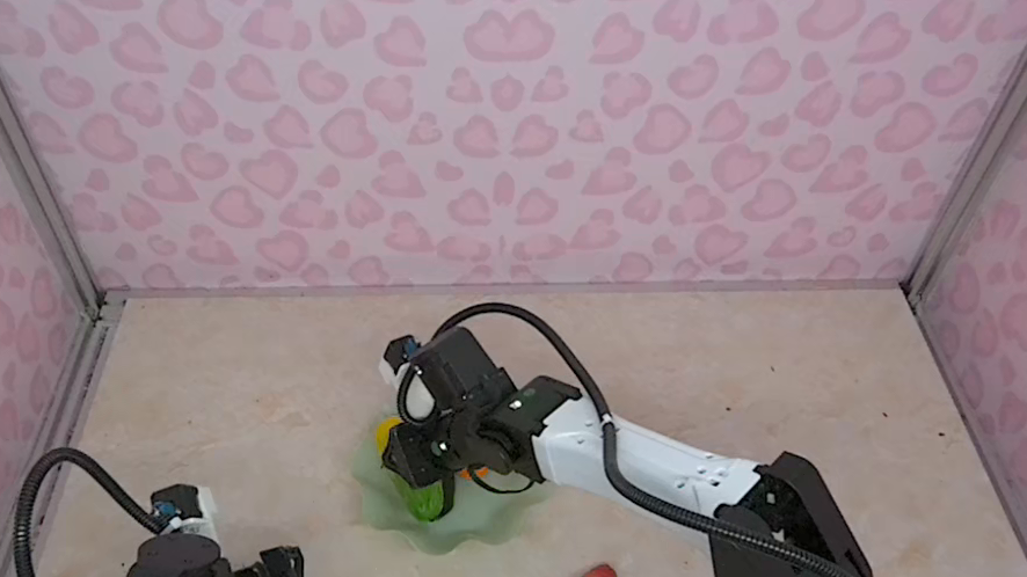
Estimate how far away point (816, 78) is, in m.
1.022
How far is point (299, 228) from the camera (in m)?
1.190
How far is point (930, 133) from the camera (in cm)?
108.6
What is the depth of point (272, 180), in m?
1.127
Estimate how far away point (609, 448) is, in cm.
63.2
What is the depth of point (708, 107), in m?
1.054
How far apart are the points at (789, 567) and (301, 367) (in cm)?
77.9
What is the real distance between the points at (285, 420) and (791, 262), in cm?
74.4
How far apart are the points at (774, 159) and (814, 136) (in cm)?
5.3
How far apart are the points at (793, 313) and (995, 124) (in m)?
0.329
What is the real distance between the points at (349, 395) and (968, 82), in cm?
83.8
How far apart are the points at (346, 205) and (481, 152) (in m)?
0.197
